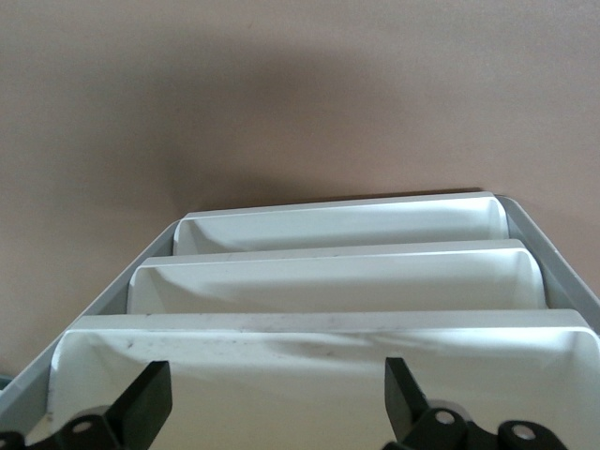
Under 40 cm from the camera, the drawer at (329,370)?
yes
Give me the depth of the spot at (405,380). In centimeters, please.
around 12.8 cm
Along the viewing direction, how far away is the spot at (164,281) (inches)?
around 10.1 in
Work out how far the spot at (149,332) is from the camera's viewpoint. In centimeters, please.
around 18.5 cm
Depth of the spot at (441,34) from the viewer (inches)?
around 9.1 in
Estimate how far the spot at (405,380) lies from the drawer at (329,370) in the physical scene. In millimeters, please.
around 53 mm
